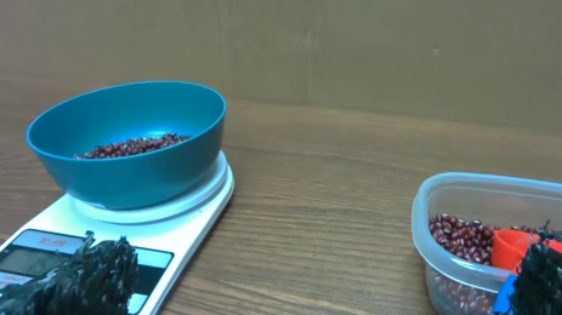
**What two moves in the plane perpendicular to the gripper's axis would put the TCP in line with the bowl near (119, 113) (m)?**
0.232 meters to the left; 0.101 meters down

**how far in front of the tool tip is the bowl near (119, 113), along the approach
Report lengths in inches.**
12.5 inches

